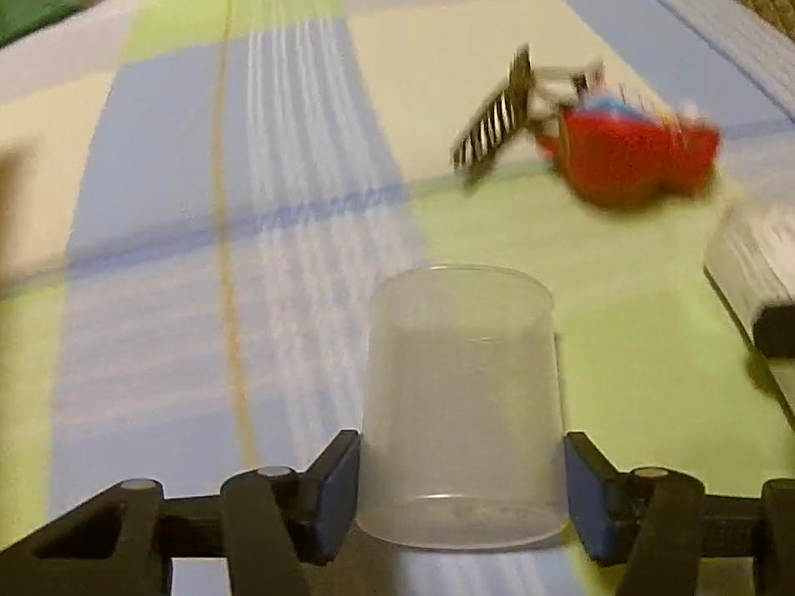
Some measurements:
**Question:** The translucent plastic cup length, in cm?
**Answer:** 7.1 cm.

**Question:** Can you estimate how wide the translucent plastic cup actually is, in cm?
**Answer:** 4.7 cm.

